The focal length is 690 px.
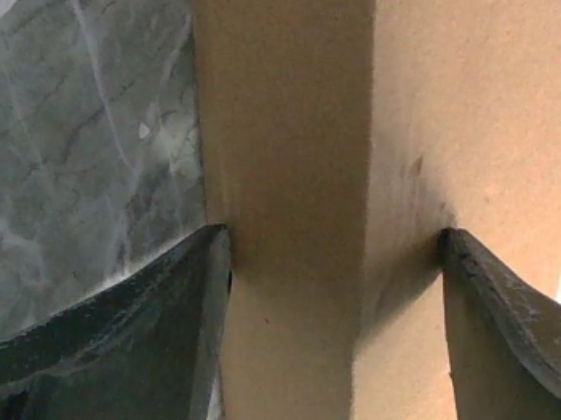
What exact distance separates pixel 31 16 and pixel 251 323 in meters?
0.077

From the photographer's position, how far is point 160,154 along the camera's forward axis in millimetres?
145

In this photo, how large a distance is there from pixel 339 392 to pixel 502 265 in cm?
4.5

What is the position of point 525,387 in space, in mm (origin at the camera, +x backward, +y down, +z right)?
(-73, 19, 26)

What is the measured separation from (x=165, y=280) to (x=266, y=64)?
0.129ft

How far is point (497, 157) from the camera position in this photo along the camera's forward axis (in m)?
0.140

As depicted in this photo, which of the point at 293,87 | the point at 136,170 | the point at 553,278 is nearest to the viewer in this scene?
the point at 293,87

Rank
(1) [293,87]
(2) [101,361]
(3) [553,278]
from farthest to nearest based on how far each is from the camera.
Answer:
(3) [553,278], (1) [293,87], (2) [101,361]

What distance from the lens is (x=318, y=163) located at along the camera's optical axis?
118 millimetres

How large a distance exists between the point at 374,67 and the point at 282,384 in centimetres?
8.2

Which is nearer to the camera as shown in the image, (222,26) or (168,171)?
(222,26)

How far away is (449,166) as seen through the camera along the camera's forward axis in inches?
5.03

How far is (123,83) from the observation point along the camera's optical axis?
133 millimetres

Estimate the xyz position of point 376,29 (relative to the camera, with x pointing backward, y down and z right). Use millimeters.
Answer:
(-97, -26, 14)

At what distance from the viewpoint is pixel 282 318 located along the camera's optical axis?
0.145m

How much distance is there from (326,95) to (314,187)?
19mm

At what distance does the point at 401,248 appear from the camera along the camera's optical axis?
12.7 cm

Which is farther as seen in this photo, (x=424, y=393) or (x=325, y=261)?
(x=424, y=393)

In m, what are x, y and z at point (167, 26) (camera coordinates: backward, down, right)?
(-0.133, -0.035, -0.021)

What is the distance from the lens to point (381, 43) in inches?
3.89

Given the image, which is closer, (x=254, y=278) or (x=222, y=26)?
(x=222, y=26)

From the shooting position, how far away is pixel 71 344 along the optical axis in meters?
0.088

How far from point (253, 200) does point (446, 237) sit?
3.9 centimetres
